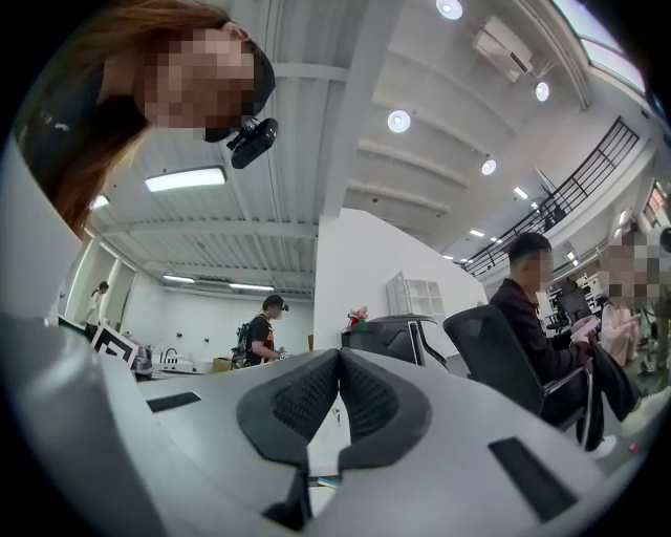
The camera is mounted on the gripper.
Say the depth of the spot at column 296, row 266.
3.73 metres.

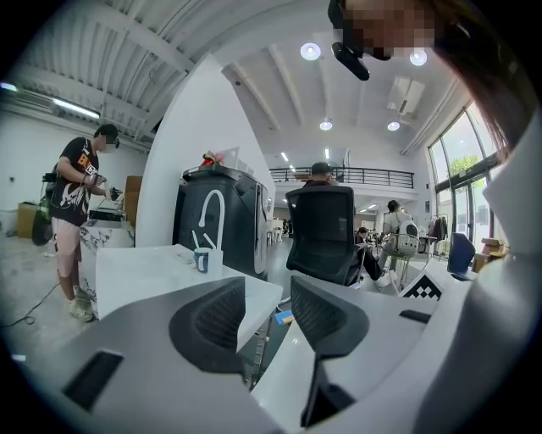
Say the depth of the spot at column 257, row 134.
7.31 metres.

